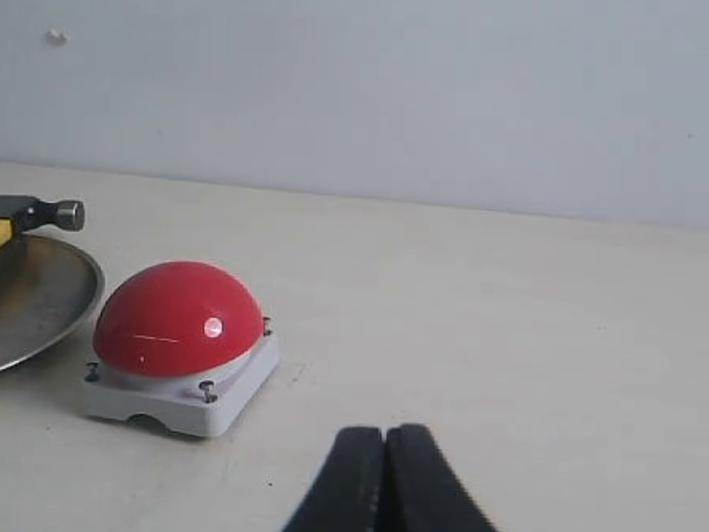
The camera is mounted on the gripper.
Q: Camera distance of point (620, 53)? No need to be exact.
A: roughly 62 centimetres
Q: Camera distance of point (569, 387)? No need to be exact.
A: roughly 47 centimetres
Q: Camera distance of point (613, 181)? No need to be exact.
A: roughly 67 centimetres
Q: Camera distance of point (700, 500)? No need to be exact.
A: roughly 39 centimetres
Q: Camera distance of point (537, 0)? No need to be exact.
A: roughly 62 centimetres
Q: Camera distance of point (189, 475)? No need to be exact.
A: roughly 41 centimetres
